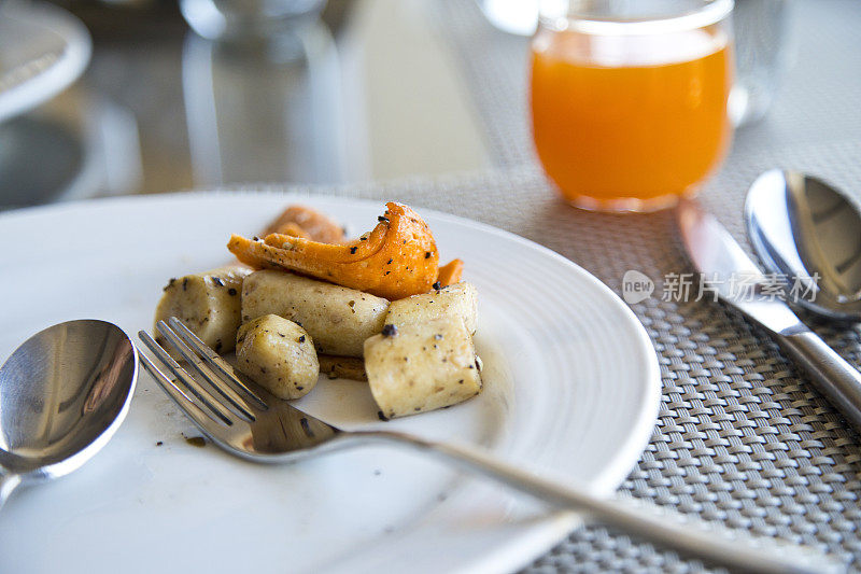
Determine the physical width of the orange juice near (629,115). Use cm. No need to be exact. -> 7cm
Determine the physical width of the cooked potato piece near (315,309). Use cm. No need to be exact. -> 2cm
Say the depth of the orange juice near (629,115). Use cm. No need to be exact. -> 50cm
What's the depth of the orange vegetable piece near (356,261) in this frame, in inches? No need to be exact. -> 15in
